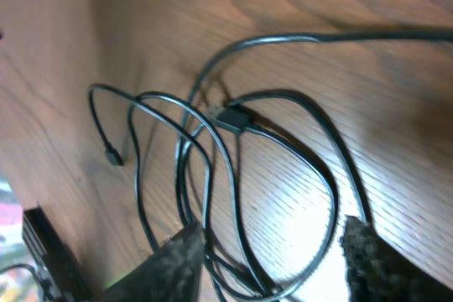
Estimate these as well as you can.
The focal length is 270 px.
The picture puts the small black plug at 112,154 at a depth of 26.3 centimetres.
To reach the small black plug at 112,154, the hand has to go left.
